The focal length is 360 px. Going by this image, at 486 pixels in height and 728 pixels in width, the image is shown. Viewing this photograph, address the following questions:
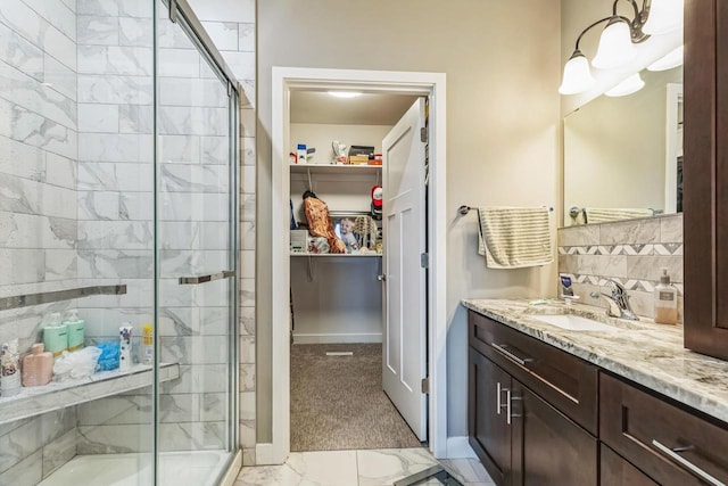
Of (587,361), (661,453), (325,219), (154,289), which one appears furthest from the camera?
(325,219)

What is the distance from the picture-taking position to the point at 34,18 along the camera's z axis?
156 centimetres

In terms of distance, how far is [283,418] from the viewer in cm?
197

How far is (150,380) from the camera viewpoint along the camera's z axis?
150cm

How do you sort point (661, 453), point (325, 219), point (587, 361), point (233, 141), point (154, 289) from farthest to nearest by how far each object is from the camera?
1. point (325, 219)
2. point (233, 141)
3. point (154, 289)
4. point (587, 361)
5. point (661, 453)

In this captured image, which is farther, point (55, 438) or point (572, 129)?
point (572, 129)

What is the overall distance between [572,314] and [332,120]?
3123 mm

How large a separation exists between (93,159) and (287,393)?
60.8 inches

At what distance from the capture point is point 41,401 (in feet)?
5.09

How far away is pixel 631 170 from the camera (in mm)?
1616

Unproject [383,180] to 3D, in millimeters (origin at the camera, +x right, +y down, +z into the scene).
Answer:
(163, -513, 2945)

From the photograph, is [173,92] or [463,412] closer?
[173,92]

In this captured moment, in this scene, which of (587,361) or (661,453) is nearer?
(661,453)

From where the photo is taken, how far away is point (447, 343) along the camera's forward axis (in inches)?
79.8

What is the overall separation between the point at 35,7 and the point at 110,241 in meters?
1.06

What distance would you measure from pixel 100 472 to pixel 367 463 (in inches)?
49.9

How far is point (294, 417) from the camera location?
2461mm

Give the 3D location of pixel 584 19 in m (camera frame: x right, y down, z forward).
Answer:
(1.17, -1.18, 1.91)

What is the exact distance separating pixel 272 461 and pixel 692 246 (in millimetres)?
2058

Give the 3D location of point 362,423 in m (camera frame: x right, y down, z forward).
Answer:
(-0.01, 1.19, 2.36)

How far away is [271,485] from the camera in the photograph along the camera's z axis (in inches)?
69.9

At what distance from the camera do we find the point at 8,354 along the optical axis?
1.44 metres

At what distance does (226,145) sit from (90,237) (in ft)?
2.60
